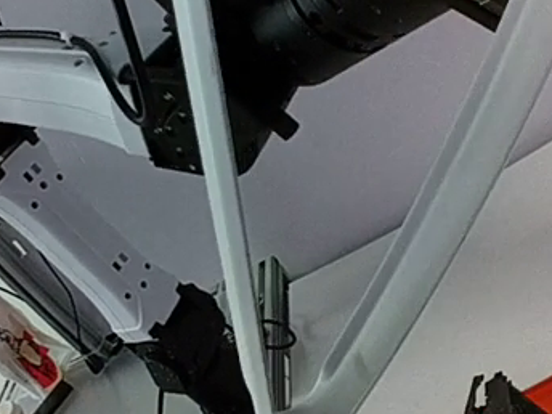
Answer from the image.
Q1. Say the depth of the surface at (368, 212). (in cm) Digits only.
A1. 67.5

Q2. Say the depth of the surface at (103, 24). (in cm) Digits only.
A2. 54.2

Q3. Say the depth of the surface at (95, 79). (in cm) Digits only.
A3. 26.8

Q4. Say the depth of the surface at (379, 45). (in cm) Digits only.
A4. 19.6

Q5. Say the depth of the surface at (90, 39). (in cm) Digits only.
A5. 28.8

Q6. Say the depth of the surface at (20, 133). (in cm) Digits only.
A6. 40.1

